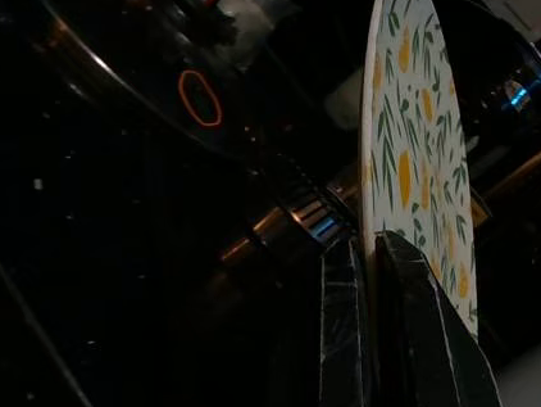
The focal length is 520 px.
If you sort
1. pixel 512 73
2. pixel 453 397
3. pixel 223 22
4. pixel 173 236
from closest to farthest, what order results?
pixel 453 397, pixel 173 236, pixel 512 73, pixel 223 22

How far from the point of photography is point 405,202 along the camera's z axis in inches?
6.20

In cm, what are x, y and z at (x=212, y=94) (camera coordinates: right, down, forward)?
(-4.9, -9.2, 44.6)

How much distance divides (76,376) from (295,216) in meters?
0.228

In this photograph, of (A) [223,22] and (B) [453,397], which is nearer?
(B) [453,397]

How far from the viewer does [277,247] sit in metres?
0.391

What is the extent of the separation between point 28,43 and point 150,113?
0.266 ft

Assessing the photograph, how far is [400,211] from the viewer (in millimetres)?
150

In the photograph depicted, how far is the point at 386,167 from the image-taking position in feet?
0.440

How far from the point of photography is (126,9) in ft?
1.400

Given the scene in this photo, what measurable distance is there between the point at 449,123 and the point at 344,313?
168 millimetres

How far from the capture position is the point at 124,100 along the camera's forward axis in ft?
1.162

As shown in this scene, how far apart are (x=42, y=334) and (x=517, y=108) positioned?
374 mm

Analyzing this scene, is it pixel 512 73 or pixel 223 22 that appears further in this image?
pixel 223 22

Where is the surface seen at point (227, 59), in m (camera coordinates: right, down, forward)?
(-0.047, -0.159, 0.582)

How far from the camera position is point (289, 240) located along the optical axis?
1.288 feet

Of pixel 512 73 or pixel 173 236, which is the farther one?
pixel 512 73

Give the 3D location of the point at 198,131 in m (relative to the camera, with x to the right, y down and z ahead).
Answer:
(-0.053, -0.054, 0.396)

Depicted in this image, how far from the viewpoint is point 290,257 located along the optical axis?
0.393 meters

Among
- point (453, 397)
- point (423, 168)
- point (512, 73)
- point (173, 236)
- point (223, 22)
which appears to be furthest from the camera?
point (223, 22)

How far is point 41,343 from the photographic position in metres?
0.197

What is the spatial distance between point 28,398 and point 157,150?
186 mm
